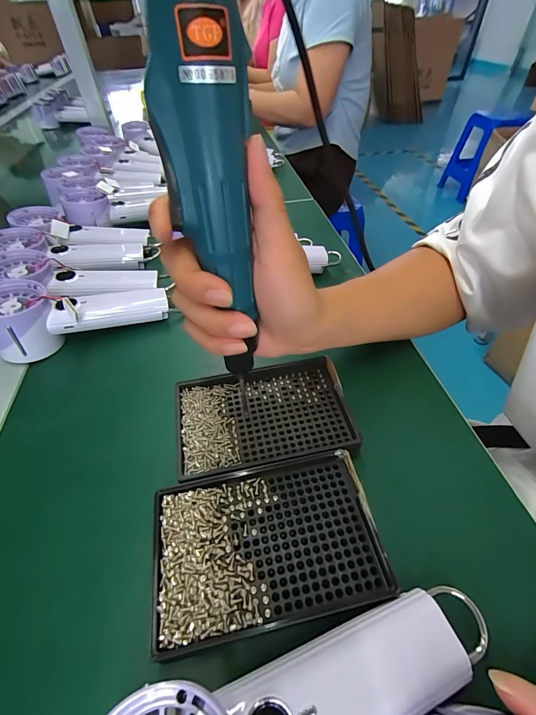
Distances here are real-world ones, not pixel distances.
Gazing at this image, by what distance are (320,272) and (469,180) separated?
7.671ft

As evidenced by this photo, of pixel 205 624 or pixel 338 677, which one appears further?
pixel 205 624

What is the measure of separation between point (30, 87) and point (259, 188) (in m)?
2.303

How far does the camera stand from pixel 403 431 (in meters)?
0.299

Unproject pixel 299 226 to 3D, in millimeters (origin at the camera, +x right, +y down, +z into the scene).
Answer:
(51, -213, 529)

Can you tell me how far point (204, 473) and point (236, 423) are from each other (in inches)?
1.98

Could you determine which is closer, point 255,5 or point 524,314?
point 524,314

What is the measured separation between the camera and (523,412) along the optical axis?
276 millimetres

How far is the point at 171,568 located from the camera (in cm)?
19.6

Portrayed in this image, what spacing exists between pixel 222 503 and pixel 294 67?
3.709ft

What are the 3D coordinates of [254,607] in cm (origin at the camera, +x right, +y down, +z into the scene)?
(-0.8, 14.1, 18.4)

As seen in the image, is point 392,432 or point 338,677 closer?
point 338,677

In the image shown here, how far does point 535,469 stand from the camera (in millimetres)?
307

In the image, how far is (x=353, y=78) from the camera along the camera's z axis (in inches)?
33.49

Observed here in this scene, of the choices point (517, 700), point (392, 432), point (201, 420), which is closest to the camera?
point (517, 700)

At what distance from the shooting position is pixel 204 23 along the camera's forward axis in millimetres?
124

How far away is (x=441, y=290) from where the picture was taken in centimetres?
30.1

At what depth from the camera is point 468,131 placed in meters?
2.071

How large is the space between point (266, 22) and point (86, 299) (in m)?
1.509

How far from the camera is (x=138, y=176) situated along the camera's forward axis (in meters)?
0.626

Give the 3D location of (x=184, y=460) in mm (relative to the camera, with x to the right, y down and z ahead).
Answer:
(-62, 77, 241)

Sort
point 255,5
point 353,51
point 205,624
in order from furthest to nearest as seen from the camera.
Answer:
point 255,5
point 353,51
point 205,624

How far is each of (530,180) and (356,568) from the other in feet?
0.956
